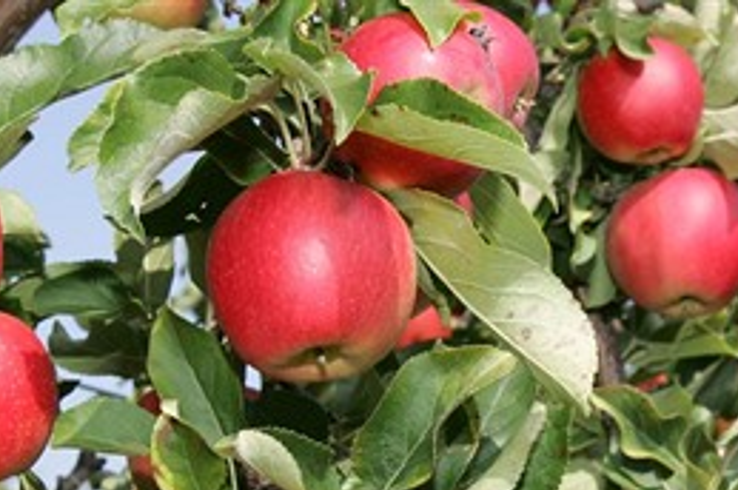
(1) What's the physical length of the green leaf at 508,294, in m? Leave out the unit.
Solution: 0.087
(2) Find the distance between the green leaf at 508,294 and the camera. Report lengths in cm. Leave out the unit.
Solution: 82.5
